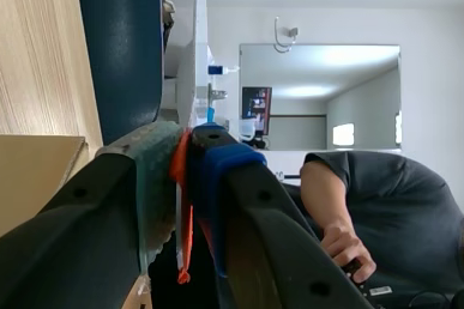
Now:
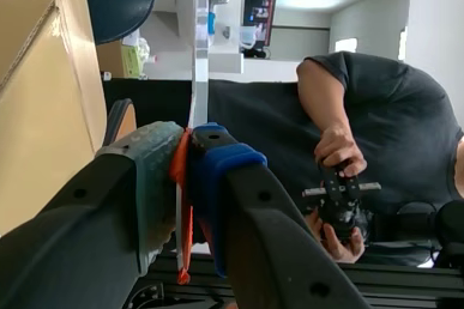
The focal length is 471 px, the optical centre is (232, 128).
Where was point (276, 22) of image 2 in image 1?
[273, 111]
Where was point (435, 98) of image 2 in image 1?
[436, 187]
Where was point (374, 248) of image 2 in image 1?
out of view
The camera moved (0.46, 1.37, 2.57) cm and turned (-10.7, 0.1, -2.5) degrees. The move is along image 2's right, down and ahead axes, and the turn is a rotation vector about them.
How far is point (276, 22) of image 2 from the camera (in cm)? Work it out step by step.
Match in image 1: (273, 111)
Lens distortion: small
Without the rotation = (273, 111) rotated by (10.7, -0.1, 2.5) degrees = (276, 23)
Disparity in y = 23 − 22 = 1 px, too small to triangulate
Estimated depth ≈ 291.9 cm
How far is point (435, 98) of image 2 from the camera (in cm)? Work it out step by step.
Match in image 1: (436, 187)
Lens distortion: small
Without the rotation = (436, 187) rotated by (10.7, -0.1, 2.5) degrees = (433, 107)
Disparity in y = 107 − 98 = 9 px, too small to triangulate
Estimated depth ≈ 107.8 cm
